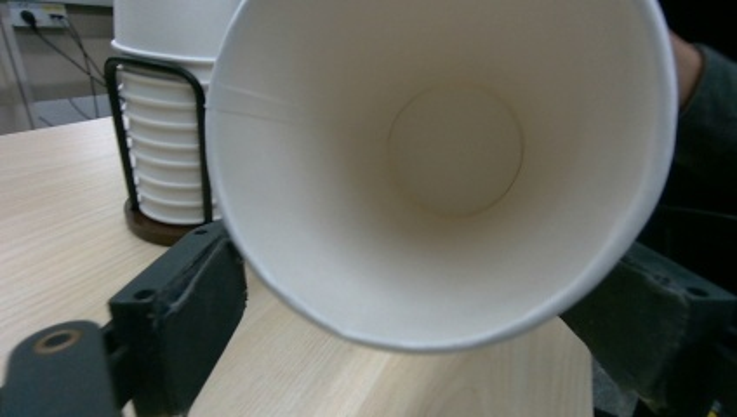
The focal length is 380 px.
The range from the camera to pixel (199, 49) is 23.1 centimetres.
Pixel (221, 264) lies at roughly 7.9 centimetres from the camera.
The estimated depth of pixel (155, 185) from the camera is 26.4 centimetres.
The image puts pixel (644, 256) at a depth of 7.2 centimetres.
